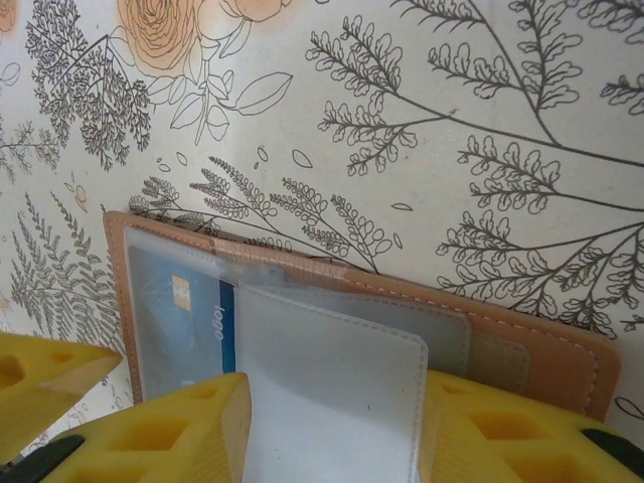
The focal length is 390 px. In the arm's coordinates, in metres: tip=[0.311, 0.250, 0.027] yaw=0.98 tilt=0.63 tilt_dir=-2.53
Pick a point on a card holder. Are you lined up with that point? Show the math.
Card holder: pixel (543, 352)
Spot straight below the gripper: (346, 375)
Gap right in the image ≈ 0.042 m
Gap up in the image ≈ 0.015 m
Image right, in the arm's axes = (cos(yaw), sin(yaw)) = (cos(0.98), sin(0.98)) = (0.557, 0.830)
Image up, in the arm's axes = (-sin(yaw), cos(yaw)) = (-0.830, 0.557)
Move = gap right × image right + gap up × image up = 0.042 × (0.557, 0.830) + 0.015 × (-0.830, 0.557) = (0.011, 0.043) m
New position = tip + move = (0.311, 0.250) + (0.011, 0.043) = (0.322, 0.293) m
Distance to move = √(0.011² + 0.043²) = 0.044 m
Lined up (within 0.02 m)? 0.044 ≥ 0.02, so no
